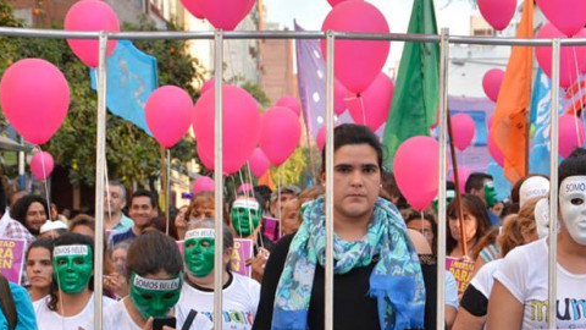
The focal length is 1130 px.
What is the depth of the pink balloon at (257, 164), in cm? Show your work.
Edges: (253, 151), (267, 172)
Real size ~ 26.5 cm
Size in pixels = sqrt((267 - 253)**2 + (172 - 151)**2) = 25 px
Depth = focal length * real size / size in pixels = 1130 * 26.5 / 25 = 1197.8 cm
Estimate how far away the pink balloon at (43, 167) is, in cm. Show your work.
Edges: (41, 150), (41, 181)
Real size ~ 27.8 cm
Size in pixels = 181 - 150 = 31 px
Depth = focal length * real size / size in pixels = 1130 * 27.8 / 31 = 1013.4 cm
